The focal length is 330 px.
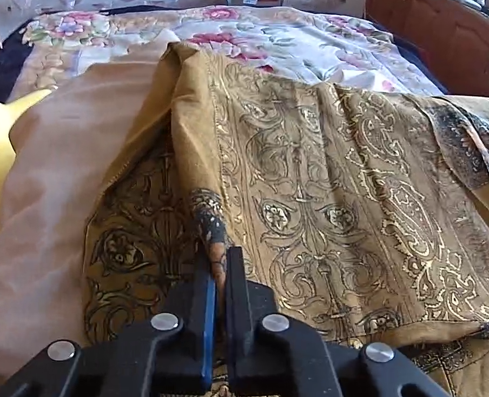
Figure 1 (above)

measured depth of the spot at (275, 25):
107.9 centimeters
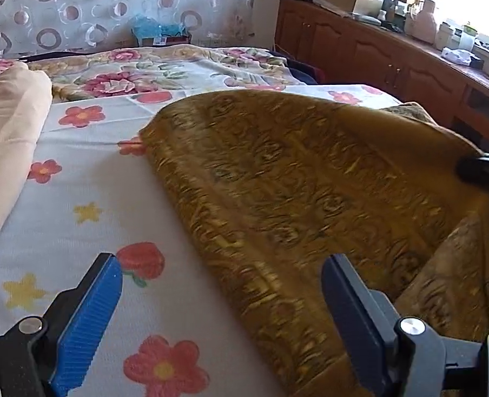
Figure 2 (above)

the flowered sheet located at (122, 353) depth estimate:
15.8 centimeters
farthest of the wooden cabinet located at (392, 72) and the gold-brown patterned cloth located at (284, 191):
the wooden cabinet
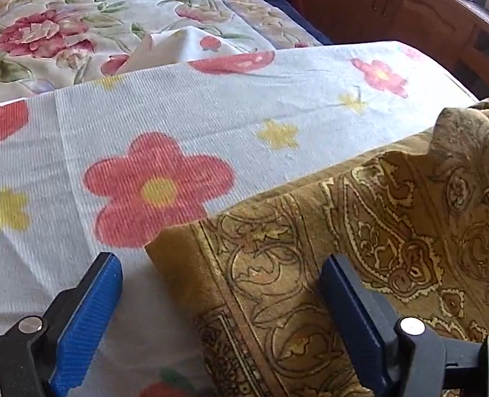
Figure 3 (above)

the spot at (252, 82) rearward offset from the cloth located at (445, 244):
7.1 centimeters
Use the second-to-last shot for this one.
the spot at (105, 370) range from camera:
14.8 centimeters
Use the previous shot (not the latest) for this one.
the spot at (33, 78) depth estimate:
30.6 centimeters
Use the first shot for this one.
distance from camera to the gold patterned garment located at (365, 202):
19.5 centimeters
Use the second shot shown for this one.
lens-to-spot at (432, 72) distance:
120.2 centimeters
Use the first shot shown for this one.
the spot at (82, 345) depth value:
10.9 centimeters
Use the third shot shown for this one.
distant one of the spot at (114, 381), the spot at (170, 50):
the spot at (170, 50)
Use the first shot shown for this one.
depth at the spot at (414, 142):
23.4 centimeters
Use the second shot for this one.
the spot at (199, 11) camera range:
184.8 centimeters
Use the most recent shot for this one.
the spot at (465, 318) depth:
11.7 centimeters
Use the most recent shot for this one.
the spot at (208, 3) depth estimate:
85.2 centimeters
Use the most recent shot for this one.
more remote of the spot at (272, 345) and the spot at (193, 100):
the spot at (193, 100)
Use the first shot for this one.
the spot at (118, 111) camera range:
18.5 centimeters
